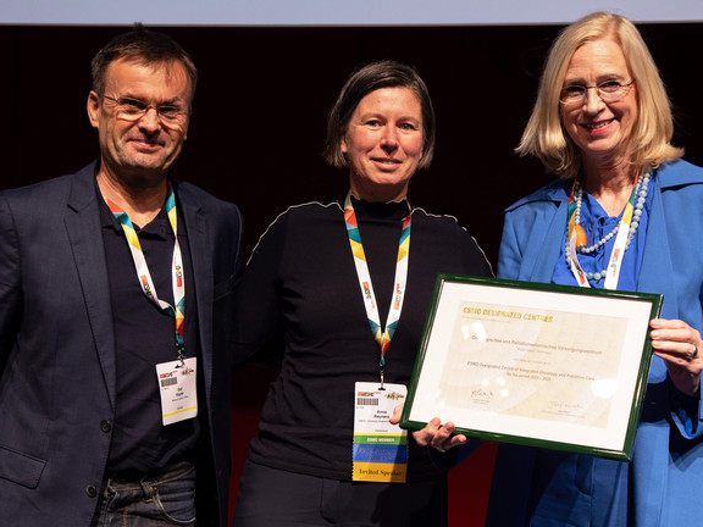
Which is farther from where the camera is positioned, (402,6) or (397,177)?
(402,6)

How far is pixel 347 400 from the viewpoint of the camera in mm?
2018

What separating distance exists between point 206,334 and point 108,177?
46 centimetres

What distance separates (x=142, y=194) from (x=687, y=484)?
1.41 metres

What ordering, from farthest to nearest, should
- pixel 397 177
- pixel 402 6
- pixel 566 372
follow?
pixel 402 6 > pixel 397 177 > pixel 566 372

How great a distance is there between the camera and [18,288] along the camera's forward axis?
182 centimetres

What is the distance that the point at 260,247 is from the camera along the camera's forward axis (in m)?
2.25

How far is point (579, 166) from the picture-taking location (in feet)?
6.89

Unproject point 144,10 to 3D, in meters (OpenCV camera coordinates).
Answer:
(-0.83, -1.02, 3.30)

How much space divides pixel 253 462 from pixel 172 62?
101 centimetres

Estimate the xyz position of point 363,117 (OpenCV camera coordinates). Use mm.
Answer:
(30, -386, 2183)

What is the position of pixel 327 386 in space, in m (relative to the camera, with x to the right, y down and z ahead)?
(-0.06, 0.30, 2.03)

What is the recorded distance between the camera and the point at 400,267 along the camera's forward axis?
214cm

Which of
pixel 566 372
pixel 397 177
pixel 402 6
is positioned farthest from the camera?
pixel 402 6

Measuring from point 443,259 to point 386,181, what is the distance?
259mm

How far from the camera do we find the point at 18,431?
1819 millimetres

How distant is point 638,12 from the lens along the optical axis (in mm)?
3004

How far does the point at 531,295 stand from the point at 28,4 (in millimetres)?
2502

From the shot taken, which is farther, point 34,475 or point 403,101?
point 403,101

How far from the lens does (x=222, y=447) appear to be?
81.2 inches

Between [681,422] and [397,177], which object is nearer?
[681,422]

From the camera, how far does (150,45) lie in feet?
6.56

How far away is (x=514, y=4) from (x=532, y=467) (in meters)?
1.93
